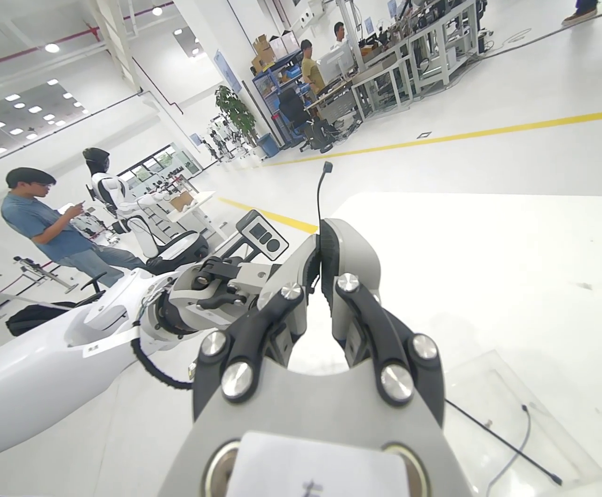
Please report the distance between the lens and the point at (563, 259). I need it in metres. Reply in plain English.
It's 0.29 m away.
Estimate the camera's range to the point at (328, 253). I need it in metres. Reply in plain English.
It's roughly 0.11 m from the lens.
Taking depth into account, what's the distance between the point at (171, 53) and the point at (328, 253) in metres? Reply in plain English.
That's roughly 7.88 m.
